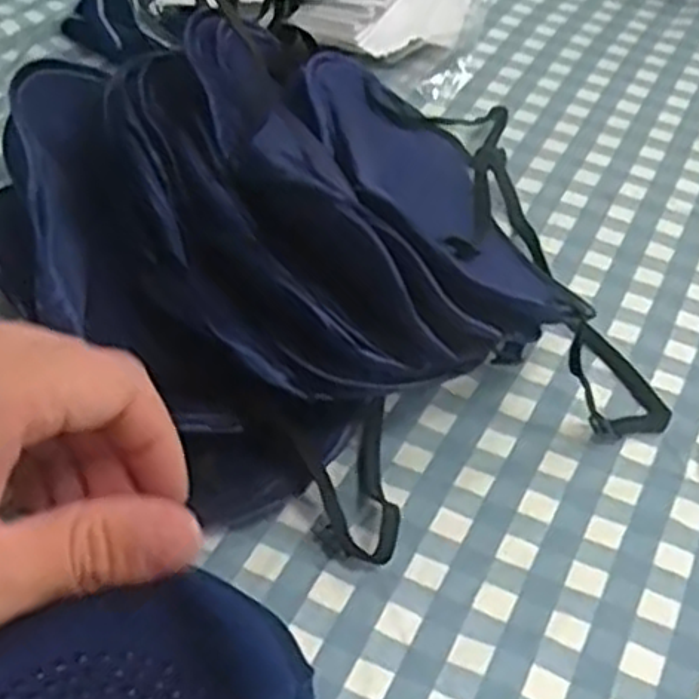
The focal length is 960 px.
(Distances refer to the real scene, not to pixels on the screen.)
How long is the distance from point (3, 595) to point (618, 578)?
163 mm

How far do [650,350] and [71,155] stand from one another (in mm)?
217

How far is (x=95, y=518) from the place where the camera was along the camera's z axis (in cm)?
22.5

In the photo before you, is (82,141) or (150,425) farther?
(82,141)

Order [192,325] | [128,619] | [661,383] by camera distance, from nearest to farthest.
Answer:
[128,619], [192,325], [661,383]

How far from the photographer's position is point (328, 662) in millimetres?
242

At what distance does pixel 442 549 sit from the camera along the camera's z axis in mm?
271

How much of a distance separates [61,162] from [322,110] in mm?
97

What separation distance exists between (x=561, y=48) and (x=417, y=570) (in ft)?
1.151

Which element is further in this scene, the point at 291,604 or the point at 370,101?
the point at 370,101

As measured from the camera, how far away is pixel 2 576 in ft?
0.681

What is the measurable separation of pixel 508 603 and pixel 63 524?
0.394 feet

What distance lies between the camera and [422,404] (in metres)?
0.312

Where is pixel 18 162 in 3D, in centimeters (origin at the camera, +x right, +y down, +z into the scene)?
(-11.7, -6.6, 33.6)

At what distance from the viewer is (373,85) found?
1.330 feet

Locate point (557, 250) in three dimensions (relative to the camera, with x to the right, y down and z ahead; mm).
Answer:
(82, -39, 382)

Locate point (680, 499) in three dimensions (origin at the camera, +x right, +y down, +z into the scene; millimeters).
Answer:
(100, 45, 290)

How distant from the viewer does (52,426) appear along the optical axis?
0.715 ft

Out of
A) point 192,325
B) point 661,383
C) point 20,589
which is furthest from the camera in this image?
point 661,383

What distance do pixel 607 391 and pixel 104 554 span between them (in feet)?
0.583

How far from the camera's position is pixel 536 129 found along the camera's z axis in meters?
0.452

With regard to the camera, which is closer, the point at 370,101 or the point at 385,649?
the point at 385,649

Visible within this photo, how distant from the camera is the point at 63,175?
330mm
